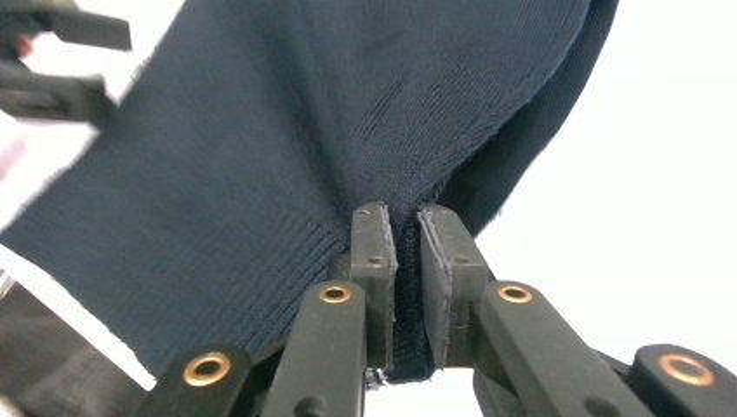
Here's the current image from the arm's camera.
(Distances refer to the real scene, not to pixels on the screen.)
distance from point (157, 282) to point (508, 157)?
From point (157, 282) to point (508, 157) it is 6.1 inches.

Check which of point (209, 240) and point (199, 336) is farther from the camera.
Comparing point (209, 240) with point (199, 336), the object at greater depth is point (209, 240).

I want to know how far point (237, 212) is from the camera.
From where the picture was taken, point (237, 212) is about 6.5 inches away.

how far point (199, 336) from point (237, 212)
Point (237, 212) lies at a distance from point (199, 336) of about 2.1 inches.

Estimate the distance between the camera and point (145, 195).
In this image, the depth of point (145, 195) is roughly 7.0 inches.

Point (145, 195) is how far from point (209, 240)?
The distance of point (209, 240) from point (145, 195) is about 1.7 inches.

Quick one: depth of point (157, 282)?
Point (157, 282) has a depth from the camera of 6.3 inches.

